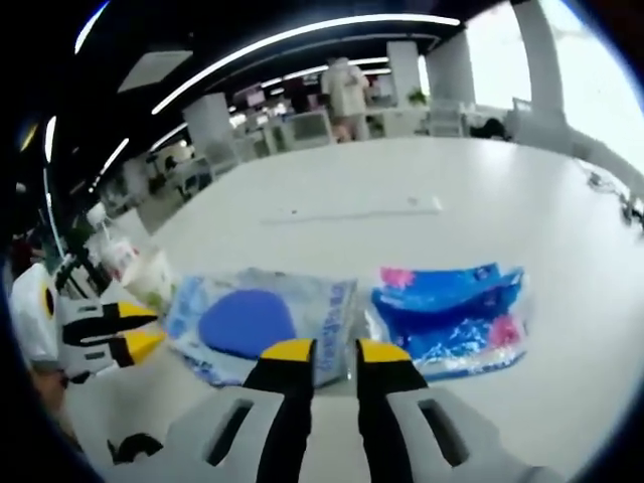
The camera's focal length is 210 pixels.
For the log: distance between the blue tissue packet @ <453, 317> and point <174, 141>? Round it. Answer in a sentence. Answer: The distance from the blue tissue packet @ <453, 317> to point <174, 141> is 621cm.
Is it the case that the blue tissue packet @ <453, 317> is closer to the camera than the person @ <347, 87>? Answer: yes
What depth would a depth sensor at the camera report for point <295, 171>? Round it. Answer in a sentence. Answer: From the look of it, point <295, 171> is 59cm from the camera.
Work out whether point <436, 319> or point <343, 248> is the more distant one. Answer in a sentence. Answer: Comparing how far point <436, 319> and point <343, 248> are from the camera, the farther is point <343, 248>.
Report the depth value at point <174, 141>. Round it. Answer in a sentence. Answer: Point <174, 141> lies at roughly 386cm from the camera.
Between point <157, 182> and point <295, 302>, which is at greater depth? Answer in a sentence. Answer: Out of point <157, 182> and point <295, 302>, the one further from the camera is point <157, 182>.
